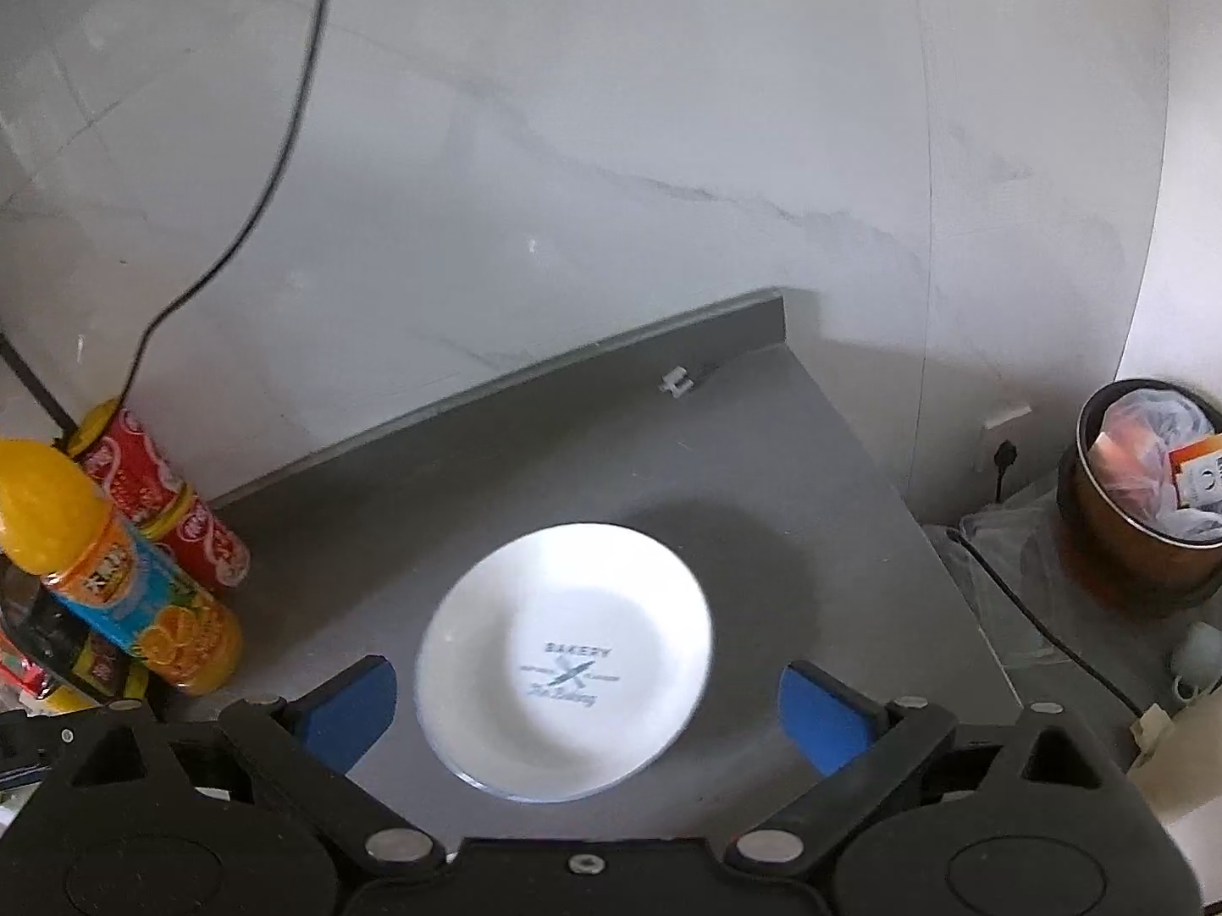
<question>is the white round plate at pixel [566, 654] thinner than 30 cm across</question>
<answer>Yes</answer>
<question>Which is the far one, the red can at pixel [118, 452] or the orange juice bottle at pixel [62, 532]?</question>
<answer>The red can</answer>
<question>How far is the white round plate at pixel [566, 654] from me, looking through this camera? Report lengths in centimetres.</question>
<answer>37.1 cm</answer>
